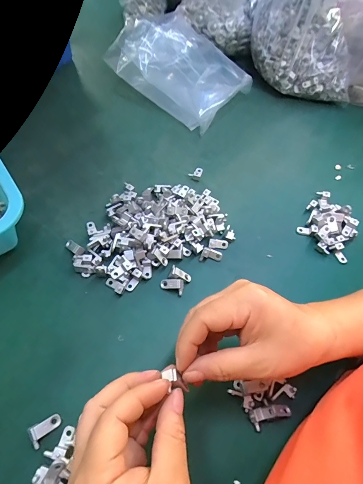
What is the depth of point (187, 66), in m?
0.440
